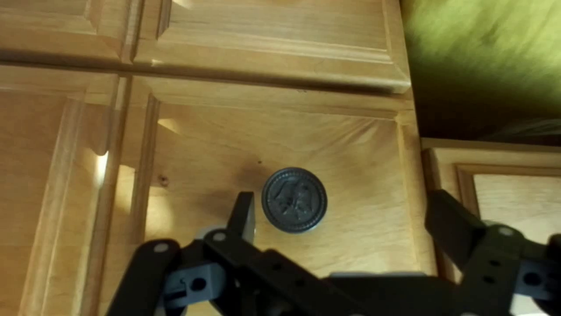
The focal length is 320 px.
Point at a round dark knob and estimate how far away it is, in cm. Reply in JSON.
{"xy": [293, 200], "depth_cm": 14.9}
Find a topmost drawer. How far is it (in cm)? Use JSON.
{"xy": [197, 132], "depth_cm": 17.1}
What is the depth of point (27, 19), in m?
0.176
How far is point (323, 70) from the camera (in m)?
0.203
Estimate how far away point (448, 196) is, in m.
0.145
